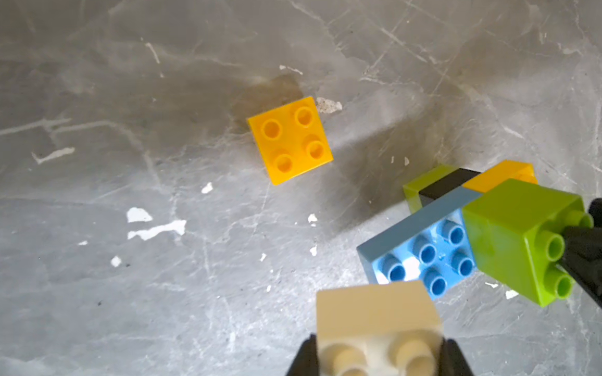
> Is the spot at pixel <126, 282> further away from the camera than the spot at pixel <507, 210>?
yes
> Checking: how far is the spot at pixel <284, 147> from my camera right now?
about 16.7 cm
> Find the distance between the spot at pixel <22, 295> and the camera.
about 17.5 cm
> how far away is the spot at pixel <73, 198> from the camera in this shot
about 17.3 cm
> The spot at pixel <134, 219> is how far from the camera?
about 17.9 cm
> How far away does the spot at pixel <64, 317> sit from the point where this was shot?
about 18.0 cm
> What's the straight distance from the spot at pixel <507, 210> over to the spot at pixel <134, 219>?
about 16.4 cm
